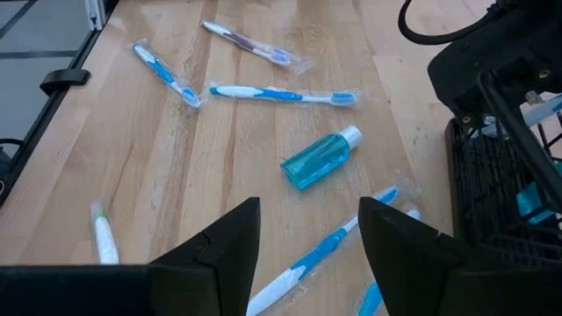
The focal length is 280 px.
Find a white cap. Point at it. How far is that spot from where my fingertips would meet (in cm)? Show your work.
Where the fingertips would meet: pixel (309, 207), depth: about 10.9 cm
White cap: pixel (352, 134), depth: about 29.4 cm
Ahead = object depth - fingertip depth = 29.4 - 10.9 = 18.5 cm
Right of the fingertips: about 6.3 cm
Down from the fingertips: about -4.4 cm
Straight-line distance = sqrt(ahead^2 + right^2 + down^2) = sqrt(18.5^2 + 6.3^2 + (-4.4)^2) = 20.0 cm
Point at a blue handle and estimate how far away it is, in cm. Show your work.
Pixel: (328, 245)
Edge pixels: (304, 265), (344, 230)
Size in the image = sqrt((344 - 304)^2 + (265 - 230)^2) = 53 px
Physical size: about 4.8 cm
Distance = focal length * physical size / size in the image = 280 * 4.8 / 53 = 25.4 cm
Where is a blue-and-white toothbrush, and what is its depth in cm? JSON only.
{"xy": [141, 48], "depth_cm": 41.2}
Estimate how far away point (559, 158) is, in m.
0.283
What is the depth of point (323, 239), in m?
0.253
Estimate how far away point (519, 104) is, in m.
0.147
